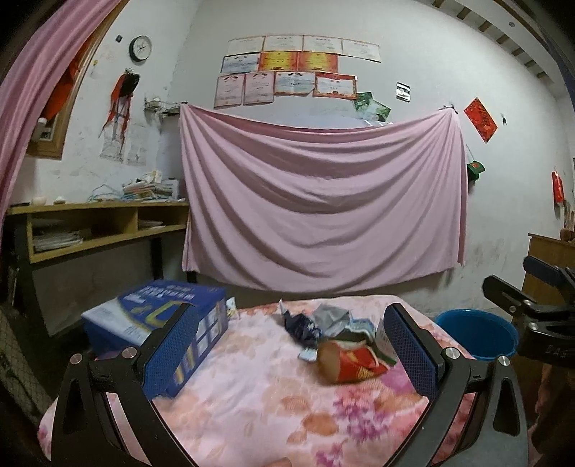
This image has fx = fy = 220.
- Say whether the surface at (322, 192) is located less than 0.6 m from the camera that shot this. Yes or no?
- no
- Nearer to camera: the surface at (352, 300), or the surface at (328, 255)?
- Looks like the surface at (352, 300).
- What's the distance from my viewpoint to the surface at (385, 377)?
- Estimated at 0.221 m.
- Straight-line distance, the surface at (352, 300) to the surface at (328, 255)?
- Somewhere around 0.733 m.
- camera to the surface at (242, 222) distance pls
- That's 1.192 m.
